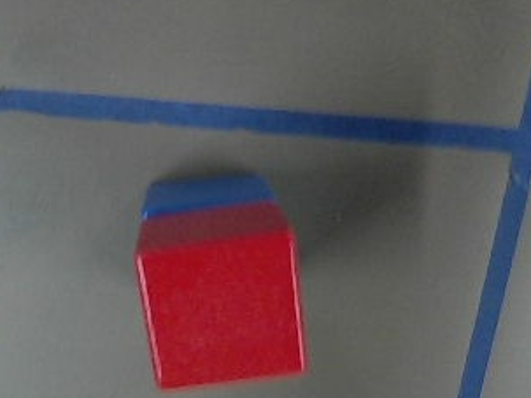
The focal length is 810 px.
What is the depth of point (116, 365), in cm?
36.7
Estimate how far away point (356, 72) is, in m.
0.32
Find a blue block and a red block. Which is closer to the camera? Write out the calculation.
Blue block: pixel (188, 193), depth ≈ 31.5 cm
Red block: pixel (219, 270), depth ≈ 25.6 cm
Depths: 25.6 < 31.5
Closer to the camera: red block
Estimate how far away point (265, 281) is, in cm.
25.7
